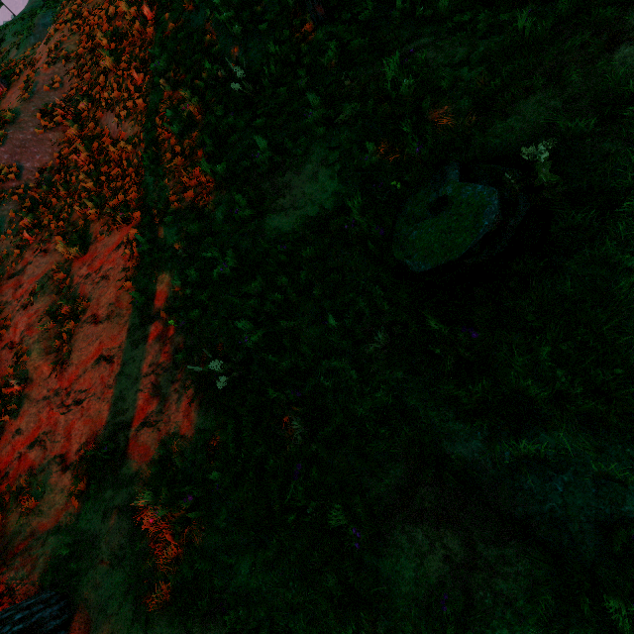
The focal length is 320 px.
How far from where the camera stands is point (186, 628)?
12.6 ft

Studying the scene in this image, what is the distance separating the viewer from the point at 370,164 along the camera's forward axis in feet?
15.3

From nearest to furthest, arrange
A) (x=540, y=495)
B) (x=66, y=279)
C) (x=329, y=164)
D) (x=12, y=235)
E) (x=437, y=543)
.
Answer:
(x=540, y=495) < (x=437, y=543) < (x=329, y=164) < (x=66, y=279) < (x=12, y=235)

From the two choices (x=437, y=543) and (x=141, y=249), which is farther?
(x=141, y=249)

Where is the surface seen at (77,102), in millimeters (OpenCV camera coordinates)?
(-8490, -7611, 11250)

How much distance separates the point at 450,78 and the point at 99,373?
7.95 m

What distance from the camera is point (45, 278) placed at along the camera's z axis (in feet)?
29.1

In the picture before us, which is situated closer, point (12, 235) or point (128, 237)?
point (128, 237)

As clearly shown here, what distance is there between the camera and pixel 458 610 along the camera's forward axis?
2.96 metres

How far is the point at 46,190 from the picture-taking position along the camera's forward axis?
10648mm

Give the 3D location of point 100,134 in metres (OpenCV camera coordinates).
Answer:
(-6.77, -5.72, 9.92)

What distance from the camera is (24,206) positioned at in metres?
10.6

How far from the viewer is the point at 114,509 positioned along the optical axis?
5.10 m

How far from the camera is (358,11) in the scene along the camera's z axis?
574cm

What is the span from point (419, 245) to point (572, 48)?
2.73 metres

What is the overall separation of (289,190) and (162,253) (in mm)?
3316

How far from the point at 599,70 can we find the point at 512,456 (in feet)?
12.5

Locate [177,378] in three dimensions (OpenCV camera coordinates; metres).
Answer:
(-2.50, 1.11, 5.69)

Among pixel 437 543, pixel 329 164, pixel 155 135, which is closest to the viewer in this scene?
pixel 437 543

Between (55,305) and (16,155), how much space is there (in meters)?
7.33

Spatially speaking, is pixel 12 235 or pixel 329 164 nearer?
pixel 329 164

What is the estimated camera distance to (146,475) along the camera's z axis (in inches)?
203

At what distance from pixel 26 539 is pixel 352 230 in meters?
7.58
